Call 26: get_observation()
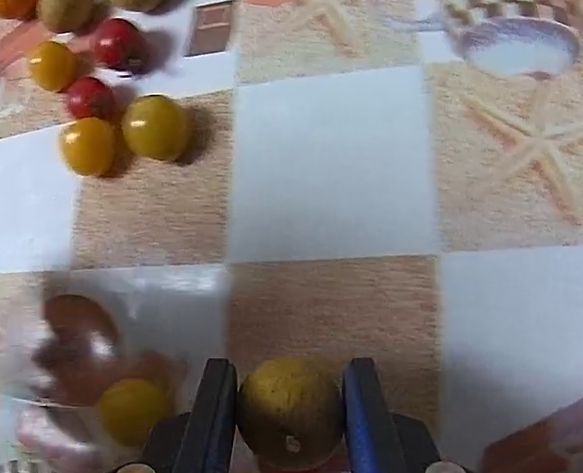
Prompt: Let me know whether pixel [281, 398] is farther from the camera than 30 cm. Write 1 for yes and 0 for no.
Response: 0

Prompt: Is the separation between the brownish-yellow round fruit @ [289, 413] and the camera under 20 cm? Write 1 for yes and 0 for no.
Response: 1

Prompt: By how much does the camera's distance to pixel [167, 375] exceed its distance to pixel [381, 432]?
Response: 7.9 cm

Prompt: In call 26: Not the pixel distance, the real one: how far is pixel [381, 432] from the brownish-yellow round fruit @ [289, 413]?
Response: 2.5 cm

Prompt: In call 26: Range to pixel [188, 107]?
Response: 18.9 cm

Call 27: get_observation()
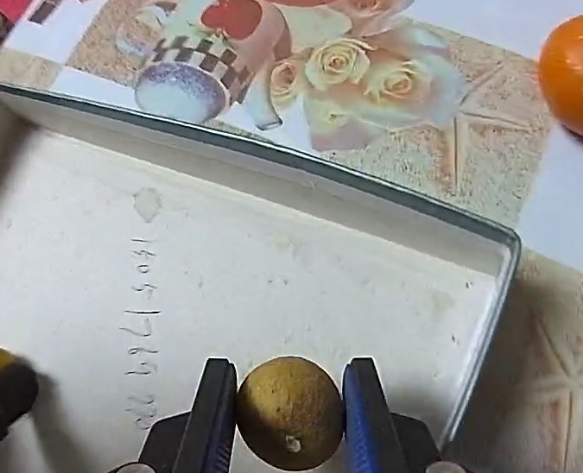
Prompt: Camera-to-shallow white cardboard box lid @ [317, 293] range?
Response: 15.5 cm

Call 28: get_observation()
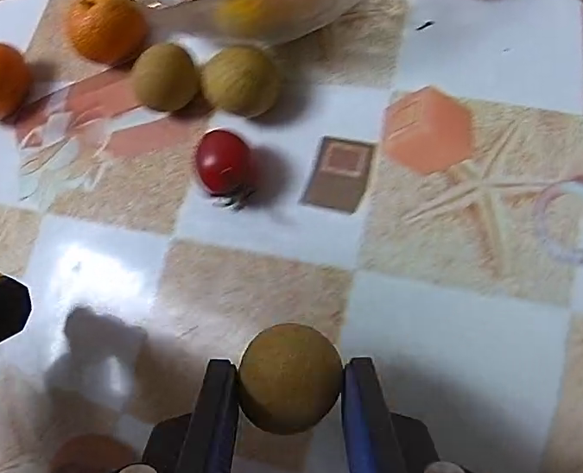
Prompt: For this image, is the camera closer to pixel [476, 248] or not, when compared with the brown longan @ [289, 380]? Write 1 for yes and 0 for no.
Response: 0

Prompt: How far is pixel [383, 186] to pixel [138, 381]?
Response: 10.4 cm

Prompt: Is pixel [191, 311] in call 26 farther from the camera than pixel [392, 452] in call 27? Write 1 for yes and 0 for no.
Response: 1

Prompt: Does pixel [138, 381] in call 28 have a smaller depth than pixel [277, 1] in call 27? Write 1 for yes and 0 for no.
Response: 1

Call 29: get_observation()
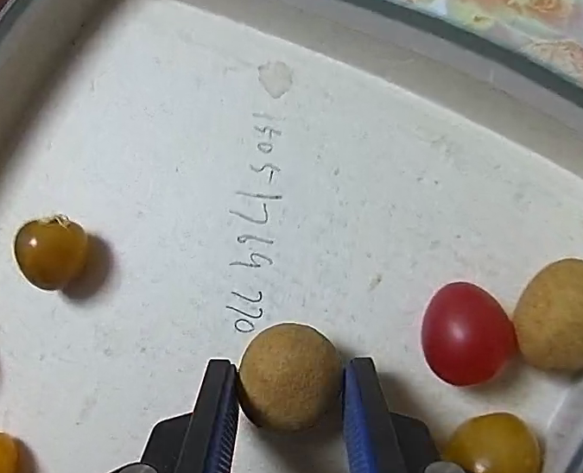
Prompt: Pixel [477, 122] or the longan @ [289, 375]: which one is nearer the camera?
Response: the longan @ [289, 375]

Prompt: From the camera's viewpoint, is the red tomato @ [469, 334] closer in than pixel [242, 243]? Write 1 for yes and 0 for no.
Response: 1

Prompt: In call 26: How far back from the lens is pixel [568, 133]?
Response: 14.7 cm

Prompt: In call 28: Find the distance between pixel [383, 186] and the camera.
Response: 16.5 cm

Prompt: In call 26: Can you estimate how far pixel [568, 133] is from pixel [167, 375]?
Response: 15.0 cm

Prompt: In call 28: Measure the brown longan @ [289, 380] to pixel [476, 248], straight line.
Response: 7.4 cm

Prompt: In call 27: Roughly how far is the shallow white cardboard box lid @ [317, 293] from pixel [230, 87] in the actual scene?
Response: 8.5 cm

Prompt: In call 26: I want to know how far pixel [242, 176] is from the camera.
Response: 17.6 cm

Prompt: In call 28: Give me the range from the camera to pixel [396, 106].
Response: 17.2 cm

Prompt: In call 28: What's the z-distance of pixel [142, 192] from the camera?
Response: 19.3 cm

